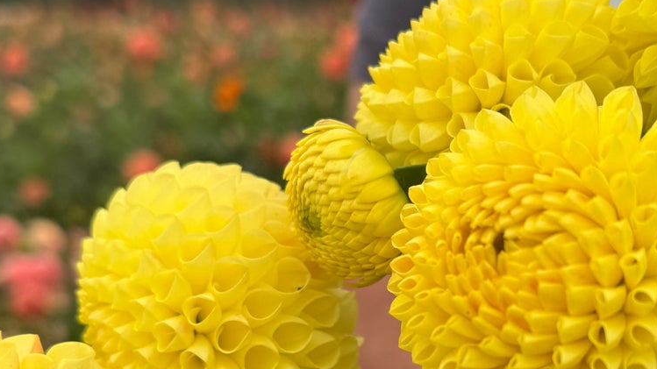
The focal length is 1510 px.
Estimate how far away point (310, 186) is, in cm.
34.9
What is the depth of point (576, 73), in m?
0.359
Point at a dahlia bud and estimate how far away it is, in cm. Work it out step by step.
Position in the image: (345, 202)
Edges: (321, 121), (370, 283)
Span in the image = √((370 - 321)² + (283 - 121)²) = 169 px
Physical span ≈ 3.9 cm
Depth = focal length · physical span / span in the image = 1510 · 3.9 / 169 = 34.8 cm
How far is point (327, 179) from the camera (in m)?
0.345
